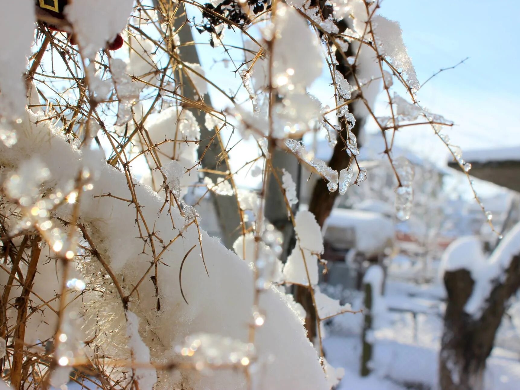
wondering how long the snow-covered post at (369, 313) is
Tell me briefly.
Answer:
The true length of the snow-covered post at (369, 313), not its pixel size, is 2.9 feet.
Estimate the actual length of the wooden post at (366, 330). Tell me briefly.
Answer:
Measured along its longest side, the wooden post at (366, 330) is about 2.3 feet.
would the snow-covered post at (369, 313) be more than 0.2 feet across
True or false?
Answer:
true
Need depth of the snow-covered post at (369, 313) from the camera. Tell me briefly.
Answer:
Seen from the camera, the snow-covered post at (369, 313) lies at a depth of 13.0 feet.
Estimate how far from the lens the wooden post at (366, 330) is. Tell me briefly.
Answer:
The estimated depth of the wooden post at (366, 330) from the camera is 13.1 feet.
